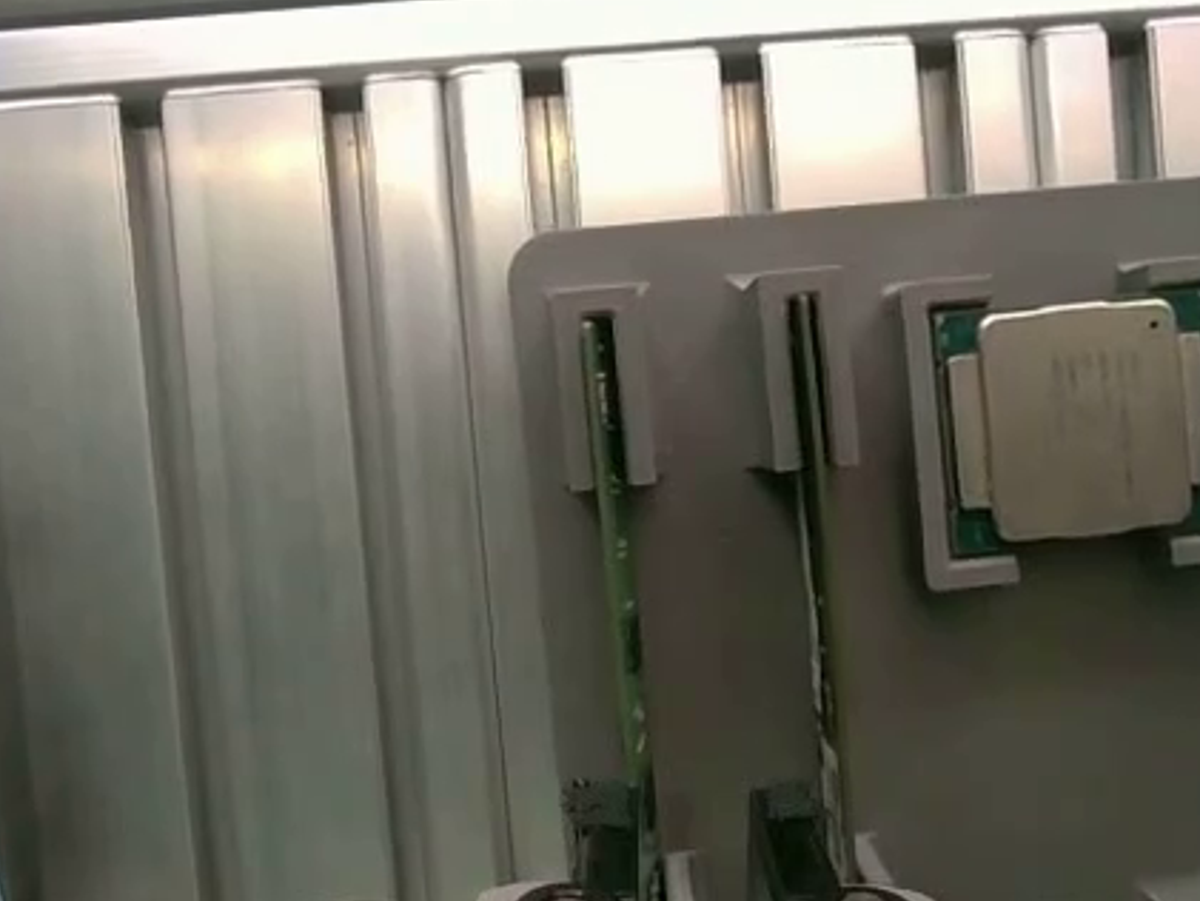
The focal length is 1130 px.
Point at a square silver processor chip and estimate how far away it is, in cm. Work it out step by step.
Pixel: (1084, 377)
Endpoints: (1077, 307), (1094, 534)
Span in pixels = sqrt((1094 - 1077)^2 + (534 - 307)^2) = 228 px
Actual span: about 4.2 cm
Distance from the camera = focal length * actual span / span in pixels = 1130 * 4.2 / 228 = 20.8 cm
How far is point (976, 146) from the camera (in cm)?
22.9
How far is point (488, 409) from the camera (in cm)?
22.8
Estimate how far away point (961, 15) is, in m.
0.23
